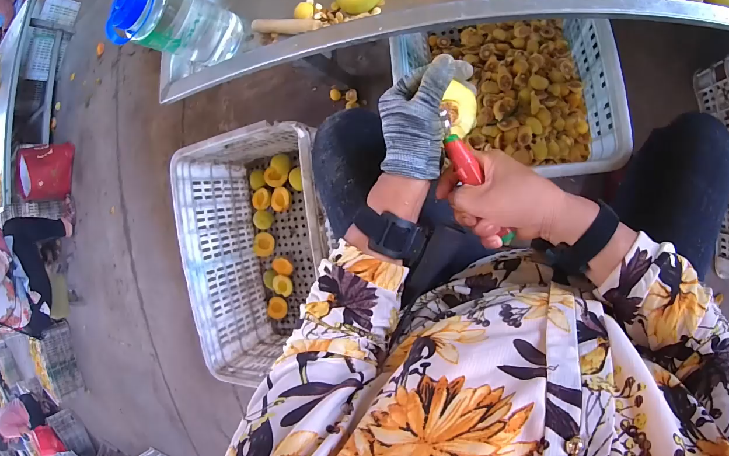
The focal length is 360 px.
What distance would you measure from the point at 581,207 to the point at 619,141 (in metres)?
0.28

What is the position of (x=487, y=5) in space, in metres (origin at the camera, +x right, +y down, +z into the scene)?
(0.124, -0.230, 0.304)

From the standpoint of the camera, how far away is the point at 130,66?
1132 millimetres

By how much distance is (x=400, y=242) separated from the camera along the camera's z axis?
32.0cm

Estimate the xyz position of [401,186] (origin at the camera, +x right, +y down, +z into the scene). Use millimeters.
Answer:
(32, -36, 308)

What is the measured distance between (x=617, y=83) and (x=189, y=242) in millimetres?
865

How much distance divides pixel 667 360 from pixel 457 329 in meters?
0.20

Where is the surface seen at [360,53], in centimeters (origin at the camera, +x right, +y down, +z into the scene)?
(-1.4, -43.5, 82.6)

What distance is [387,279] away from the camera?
0.33 m

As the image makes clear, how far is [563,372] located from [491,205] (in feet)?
0.48

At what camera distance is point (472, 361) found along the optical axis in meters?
0.23

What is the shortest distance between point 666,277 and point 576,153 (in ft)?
1.47

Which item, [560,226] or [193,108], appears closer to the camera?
[560,226]

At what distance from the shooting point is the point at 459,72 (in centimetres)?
29.1

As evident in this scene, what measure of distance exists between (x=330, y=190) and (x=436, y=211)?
148mm

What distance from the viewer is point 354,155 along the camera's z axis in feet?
1.35

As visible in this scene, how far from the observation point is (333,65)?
0.74 metres

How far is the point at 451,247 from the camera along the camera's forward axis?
33.2 cm

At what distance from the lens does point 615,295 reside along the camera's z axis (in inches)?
9.62
